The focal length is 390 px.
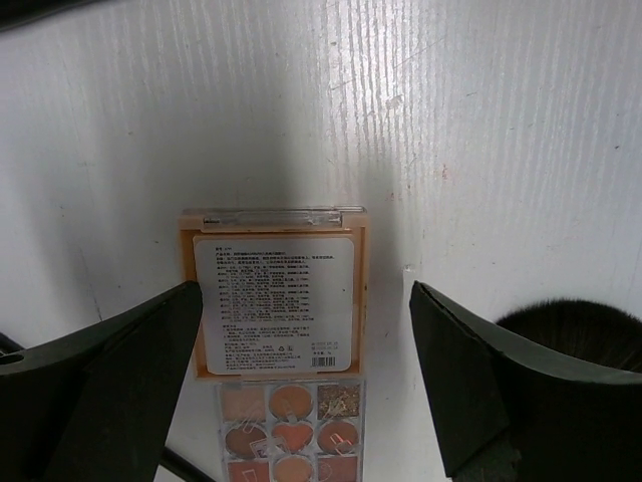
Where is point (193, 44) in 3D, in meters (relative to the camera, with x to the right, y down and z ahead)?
(-0.043, -0.068, 0.131)

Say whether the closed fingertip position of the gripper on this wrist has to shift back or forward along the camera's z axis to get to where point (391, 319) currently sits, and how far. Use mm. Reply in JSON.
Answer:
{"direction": "forward", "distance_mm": 20}

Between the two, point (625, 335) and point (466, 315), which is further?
point (625, 335)

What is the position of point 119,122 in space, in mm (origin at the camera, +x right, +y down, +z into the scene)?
(-71, -44, 138)

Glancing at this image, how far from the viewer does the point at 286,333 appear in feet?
0.515

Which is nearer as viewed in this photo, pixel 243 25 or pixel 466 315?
pixel 466 315

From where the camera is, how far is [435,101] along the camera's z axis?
0.462 feet

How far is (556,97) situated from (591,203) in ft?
0.150

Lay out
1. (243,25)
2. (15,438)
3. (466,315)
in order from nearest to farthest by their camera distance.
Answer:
(15,438) < (466,315) < (243,25)

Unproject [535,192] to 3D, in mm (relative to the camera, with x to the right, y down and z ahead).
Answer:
(84, -22, 154)

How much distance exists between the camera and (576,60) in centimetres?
13.8

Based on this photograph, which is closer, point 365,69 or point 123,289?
point 365,69

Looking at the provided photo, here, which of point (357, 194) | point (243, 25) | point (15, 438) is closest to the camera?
point (15, 438)

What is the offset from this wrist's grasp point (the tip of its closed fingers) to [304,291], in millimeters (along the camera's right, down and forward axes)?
(0, 1, 1)

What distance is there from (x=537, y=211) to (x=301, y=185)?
95 millimetres

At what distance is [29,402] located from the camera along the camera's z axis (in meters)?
0.063

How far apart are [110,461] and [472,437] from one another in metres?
0.083

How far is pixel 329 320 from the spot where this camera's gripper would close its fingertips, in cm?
1.7

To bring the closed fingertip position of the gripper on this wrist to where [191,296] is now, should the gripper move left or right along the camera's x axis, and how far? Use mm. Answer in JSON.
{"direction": "left", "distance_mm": 40}

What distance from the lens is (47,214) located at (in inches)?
5.79

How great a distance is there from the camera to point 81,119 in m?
0.137

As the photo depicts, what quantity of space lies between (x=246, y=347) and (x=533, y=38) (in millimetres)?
155

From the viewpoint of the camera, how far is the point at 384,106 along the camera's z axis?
5.53 inches

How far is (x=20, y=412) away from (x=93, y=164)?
0.105 metres

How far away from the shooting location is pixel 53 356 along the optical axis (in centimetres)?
7.7

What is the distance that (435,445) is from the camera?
0.194 meters

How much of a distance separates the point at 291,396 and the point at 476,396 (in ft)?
0.346
